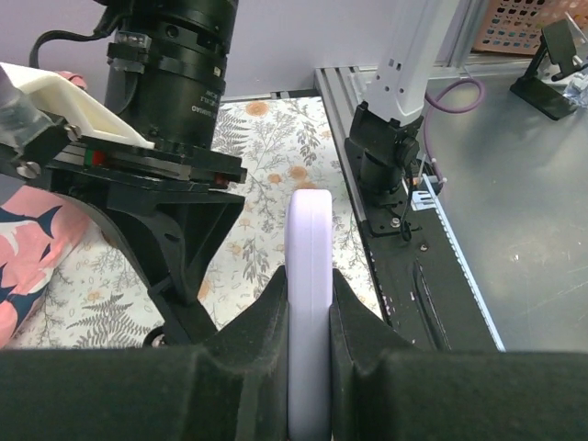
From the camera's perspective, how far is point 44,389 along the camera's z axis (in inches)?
1.32

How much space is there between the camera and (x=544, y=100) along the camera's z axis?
2.381 feet

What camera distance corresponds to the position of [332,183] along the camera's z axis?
62.3 cm

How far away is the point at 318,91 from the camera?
0.784 meters

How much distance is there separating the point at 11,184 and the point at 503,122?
76.5cm

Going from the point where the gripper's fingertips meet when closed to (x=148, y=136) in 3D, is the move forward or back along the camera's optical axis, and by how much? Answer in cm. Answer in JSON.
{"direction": "forward", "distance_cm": 3.3}

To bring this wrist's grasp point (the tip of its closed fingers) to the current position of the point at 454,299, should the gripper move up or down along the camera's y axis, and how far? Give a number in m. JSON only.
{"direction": "down", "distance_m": 0.083}

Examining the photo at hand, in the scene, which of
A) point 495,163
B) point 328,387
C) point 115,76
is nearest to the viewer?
point 328,387

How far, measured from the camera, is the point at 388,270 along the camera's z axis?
1.726ft

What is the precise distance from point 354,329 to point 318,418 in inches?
1.18

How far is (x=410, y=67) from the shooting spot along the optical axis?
42.5 centimetres

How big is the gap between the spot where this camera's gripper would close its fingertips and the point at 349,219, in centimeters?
43.8

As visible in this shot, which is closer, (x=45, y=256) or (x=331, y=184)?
(x=45, y=256)

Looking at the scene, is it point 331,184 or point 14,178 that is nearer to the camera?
point 14,178

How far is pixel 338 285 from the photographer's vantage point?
12.1 centimetres

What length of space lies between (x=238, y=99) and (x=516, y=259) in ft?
1.858

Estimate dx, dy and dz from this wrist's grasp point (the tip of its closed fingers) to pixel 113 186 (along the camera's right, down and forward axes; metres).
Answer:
(-0.085, -0.035, 0.027)

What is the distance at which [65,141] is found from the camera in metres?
0.143

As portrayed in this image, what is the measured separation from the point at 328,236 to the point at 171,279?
0.178 m

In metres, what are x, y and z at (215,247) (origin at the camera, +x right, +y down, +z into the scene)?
(-0.052, 0.018, 0.266)

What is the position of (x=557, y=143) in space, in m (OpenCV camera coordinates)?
(0.470, -0.137, 0.673)

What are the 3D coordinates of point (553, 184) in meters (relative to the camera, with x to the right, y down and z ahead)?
(0.424, -0.059, 0.616)

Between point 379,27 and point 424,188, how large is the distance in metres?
0.355

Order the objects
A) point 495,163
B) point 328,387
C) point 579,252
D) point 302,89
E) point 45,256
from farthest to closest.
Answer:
point 302,89 > point 495,163 > point 579,252 > point 45,256 > point 328,387

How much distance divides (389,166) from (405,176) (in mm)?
103

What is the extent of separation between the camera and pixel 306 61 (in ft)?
2.585

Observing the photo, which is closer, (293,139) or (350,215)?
(350,215)
